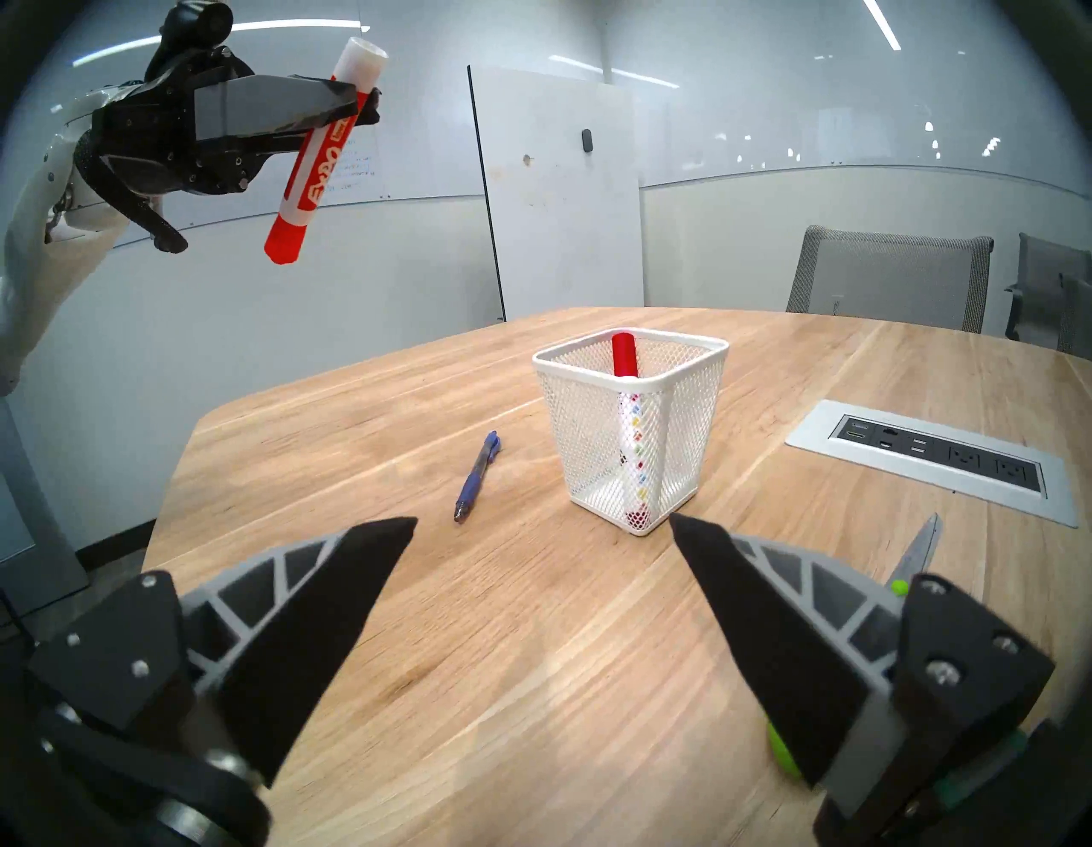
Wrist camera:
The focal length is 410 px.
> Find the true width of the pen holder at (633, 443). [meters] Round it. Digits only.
0.11
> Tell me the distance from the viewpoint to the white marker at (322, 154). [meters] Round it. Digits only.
0.16
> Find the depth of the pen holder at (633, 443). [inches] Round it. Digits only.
9
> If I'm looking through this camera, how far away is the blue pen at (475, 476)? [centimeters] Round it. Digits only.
34
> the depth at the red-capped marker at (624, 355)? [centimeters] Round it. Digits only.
30
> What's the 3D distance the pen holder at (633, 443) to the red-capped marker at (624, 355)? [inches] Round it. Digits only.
4
